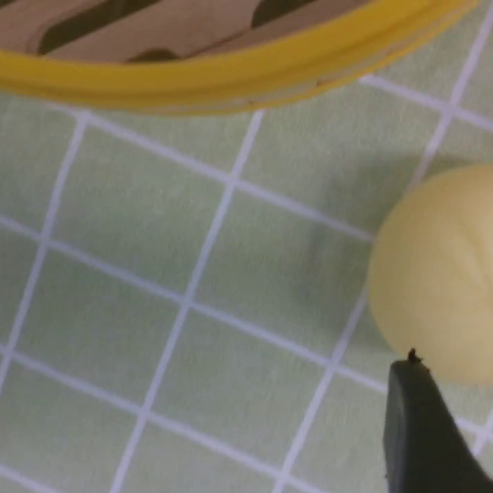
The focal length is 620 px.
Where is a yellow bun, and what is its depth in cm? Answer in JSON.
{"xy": [487, 274], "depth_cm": 14.7}
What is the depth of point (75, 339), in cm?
21.5
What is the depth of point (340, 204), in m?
0.186
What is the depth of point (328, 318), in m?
0.194
